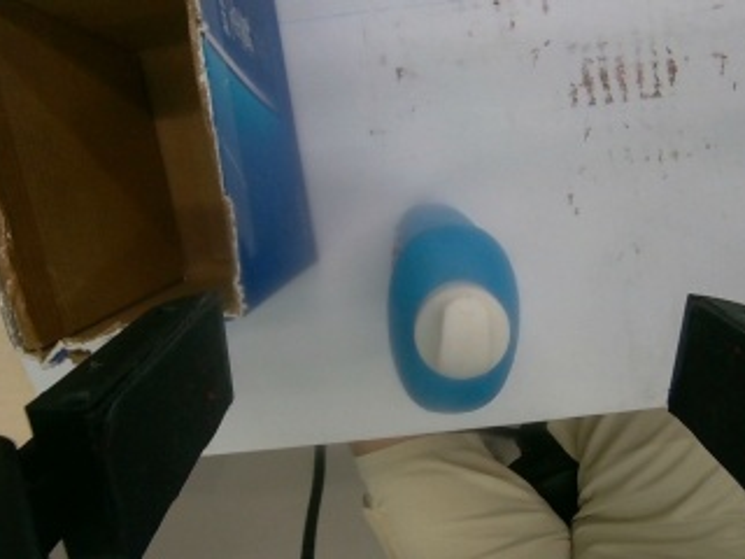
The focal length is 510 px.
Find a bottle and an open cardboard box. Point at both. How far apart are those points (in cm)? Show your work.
Bottle: at (455, 306), depth ≈ 16.3 cm
Open cardboard box: at (96, 150), depth ≈ 26.9 cm
Gap across the image ≈ 19.6 cm
Depth gap = 26.9 - 16.3 = 10.6 cm
Total distance = √(gap across the image² + depth gap²) = √(19.6² + 10.6²) = 22.3 cm
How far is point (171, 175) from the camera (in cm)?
34.5
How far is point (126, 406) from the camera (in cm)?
6.5
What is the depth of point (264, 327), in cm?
36.6
